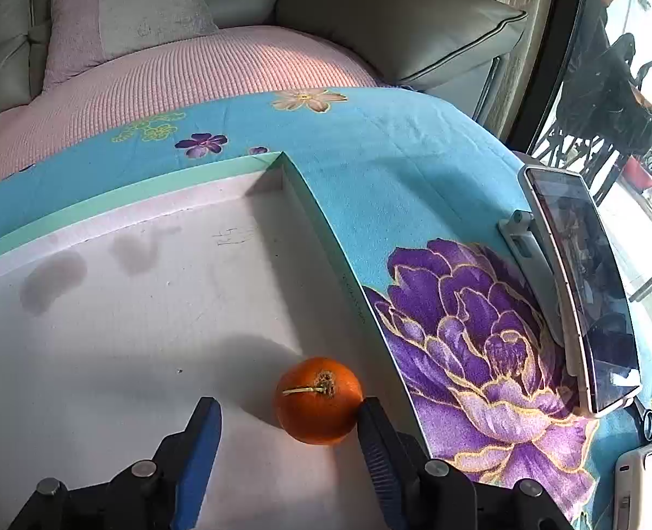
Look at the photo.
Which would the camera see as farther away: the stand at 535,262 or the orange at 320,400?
The stand
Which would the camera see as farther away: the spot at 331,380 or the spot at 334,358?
The spot at 334,358
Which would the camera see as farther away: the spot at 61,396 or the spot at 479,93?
The spot at 479,93
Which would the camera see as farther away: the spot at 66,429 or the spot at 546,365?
The spot at 546,365
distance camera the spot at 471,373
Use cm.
15.3 cm
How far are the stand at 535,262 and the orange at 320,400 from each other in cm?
18.5 cm
